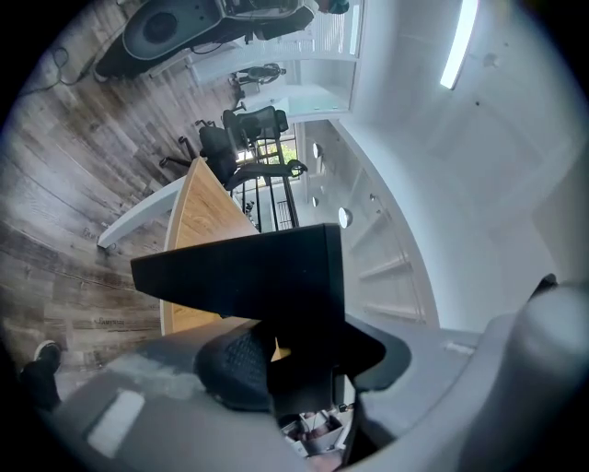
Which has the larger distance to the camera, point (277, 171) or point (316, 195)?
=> point (316, 195)
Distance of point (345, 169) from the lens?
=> 4.73m
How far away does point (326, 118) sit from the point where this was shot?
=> 2.06m
